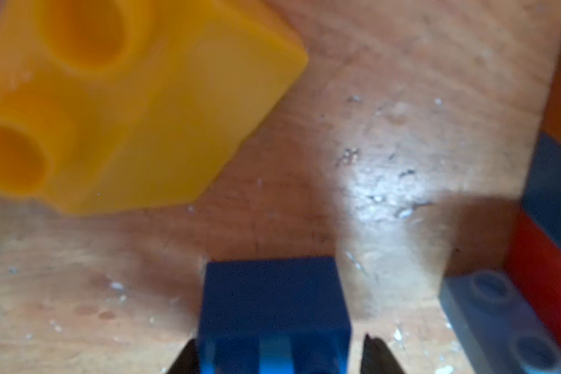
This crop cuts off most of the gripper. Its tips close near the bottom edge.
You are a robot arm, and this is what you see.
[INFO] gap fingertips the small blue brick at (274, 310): 2.5 centimetres
